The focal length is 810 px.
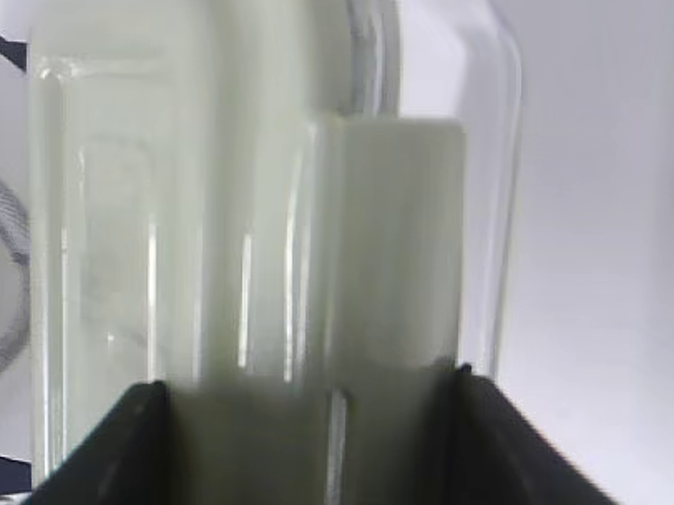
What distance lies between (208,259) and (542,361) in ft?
0.59

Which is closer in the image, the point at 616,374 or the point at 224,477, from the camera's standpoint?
the point at 224,477

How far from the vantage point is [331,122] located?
91 millimetres

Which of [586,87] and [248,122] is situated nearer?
[248,122]

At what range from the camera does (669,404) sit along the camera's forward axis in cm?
22.7

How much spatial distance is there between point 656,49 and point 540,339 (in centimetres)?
9.2

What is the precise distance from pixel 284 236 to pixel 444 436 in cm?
3.6

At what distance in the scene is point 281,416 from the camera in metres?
0.10

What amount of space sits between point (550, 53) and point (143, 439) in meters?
0.20

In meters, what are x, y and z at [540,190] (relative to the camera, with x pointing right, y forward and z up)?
(0.064, 0.259, 0.020)

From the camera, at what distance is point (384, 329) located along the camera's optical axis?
97 mm

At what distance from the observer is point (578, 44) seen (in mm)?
249

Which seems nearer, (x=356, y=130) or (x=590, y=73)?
(x=356, y=130)

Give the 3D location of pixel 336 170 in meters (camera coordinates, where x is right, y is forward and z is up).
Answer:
(0.000, 0.092, 0.009)

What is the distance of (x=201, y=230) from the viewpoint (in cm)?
10.1

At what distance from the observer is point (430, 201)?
97 millimetres

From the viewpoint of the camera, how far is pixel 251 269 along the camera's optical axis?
0.323 feet

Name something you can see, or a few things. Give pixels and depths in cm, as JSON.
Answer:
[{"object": "lunch box", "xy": [226, 225], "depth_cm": 10.0}]
